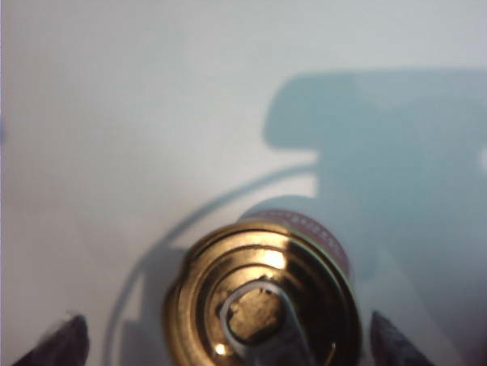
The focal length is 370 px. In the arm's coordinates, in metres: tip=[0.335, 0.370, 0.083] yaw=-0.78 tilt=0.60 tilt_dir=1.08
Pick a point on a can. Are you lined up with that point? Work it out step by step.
Can: pixel (261, 296)
Going straight down, the gripper lands at: (230, 313)
Error right in the picture: about 0.009 m
Error up in the picture: about 0.006 m
Picture right, in the arm's axes = (cos(yaw), sin(yaw)) = (cos(-0.78), sin(-0.78)) = (0.711, -0.703)
Picture up, in the arm's axes = (-sin(yaw), cos(yaw)) = (0.703, 0.711)
Move = error right * picture right + error up * picture up = 0.009 * (0.711, -0.703) + 0.006 * (0.703, 0.711) = (0.011, -0.002) m
New position = tip + move = (0.335, 0.370) + (0.011, -0.002) = (0.346, 0.368) m
Distance to move = sqrt(0.011^2 + (-0.002)^2) = 0.011 m
Lined up (within 0.02 m)? 0.011 < 0.02, so yes
